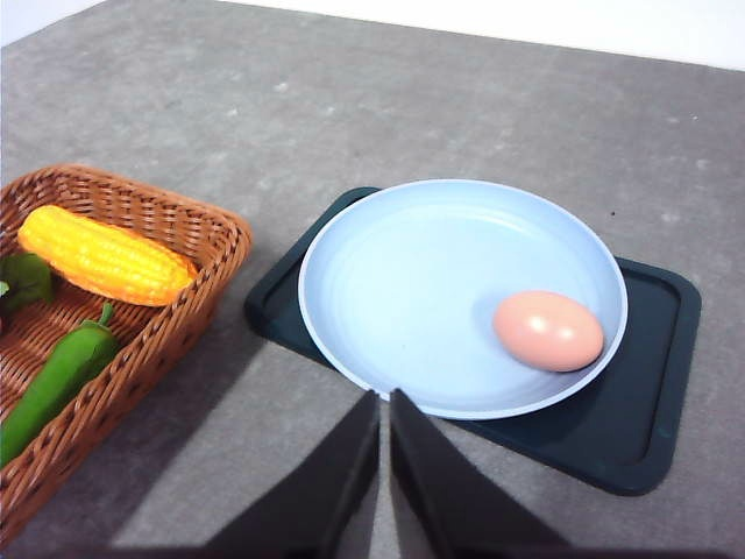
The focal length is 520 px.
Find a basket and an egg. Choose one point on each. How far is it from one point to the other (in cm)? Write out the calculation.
Basket: pixel (175, 315), depth ≈ 28.0 cm
Egg: pixel (547, 330), depth ≈ 28.1 cm
Difference across the image ≈ 19.8 cm
Depth difference = 28.1 − 28.0 = 0.1 cm
Total distance = √(difference across the image² + depth difference²) = √(19.8² + 0.1²) = 19.8 cm
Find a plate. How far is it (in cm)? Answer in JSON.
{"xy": [408, 290], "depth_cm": 35.0}
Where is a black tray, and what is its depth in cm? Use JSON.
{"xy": [653, 408], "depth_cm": 28.9}
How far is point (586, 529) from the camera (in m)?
0.252
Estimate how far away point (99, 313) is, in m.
0.344
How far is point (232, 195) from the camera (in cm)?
45.1
